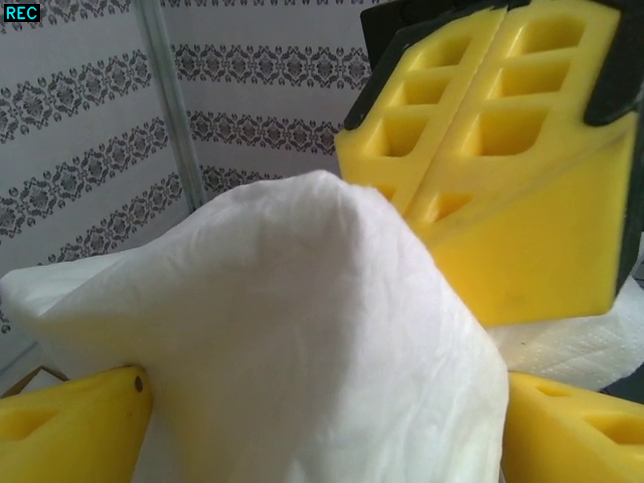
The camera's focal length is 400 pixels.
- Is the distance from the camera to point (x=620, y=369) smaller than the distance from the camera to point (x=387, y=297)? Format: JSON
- {"result": false}
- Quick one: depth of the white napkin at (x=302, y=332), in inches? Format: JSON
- {"result_in": 2.5}
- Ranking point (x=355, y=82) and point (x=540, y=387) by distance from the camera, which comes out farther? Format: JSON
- {"result": "point (x=355, y=82)"}
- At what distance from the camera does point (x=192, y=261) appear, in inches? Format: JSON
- {"result_in": 2.8}
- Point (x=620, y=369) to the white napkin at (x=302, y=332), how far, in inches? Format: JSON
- {"result_in": 2.8}
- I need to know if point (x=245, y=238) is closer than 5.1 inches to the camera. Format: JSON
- {"result": true}
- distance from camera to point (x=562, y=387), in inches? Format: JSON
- {"result_in": 3.2}
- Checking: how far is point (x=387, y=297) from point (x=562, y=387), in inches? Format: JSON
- {"result_in": 2.0}
